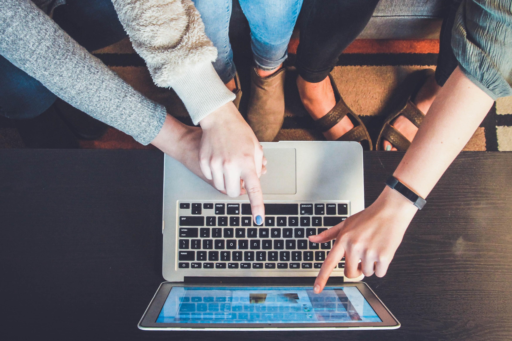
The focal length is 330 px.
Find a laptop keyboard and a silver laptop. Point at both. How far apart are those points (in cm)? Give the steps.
Laptop keyboard: at (254, 241), depth ~ 51.2 cm
Silver laptop: at (263, 249), depth ~ 51.2 cm
Difference in the image plane ~ 2.0 cm
Depth difference = 51.2 - 51.2 = 0.0 cm
Distance = sqrt(difference in the image plane**2 + depth difference**2) = sqrt(2.0**2 + 0.0**2) = 2.0 cm
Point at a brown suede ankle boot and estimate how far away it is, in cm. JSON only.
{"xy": [267, 105], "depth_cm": 79.6}
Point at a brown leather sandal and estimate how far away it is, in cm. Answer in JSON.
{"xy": [406, 112], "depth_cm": 80.7}
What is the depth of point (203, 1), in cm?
55.2
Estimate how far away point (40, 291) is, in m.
0.50
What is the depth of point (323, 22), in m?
0.59
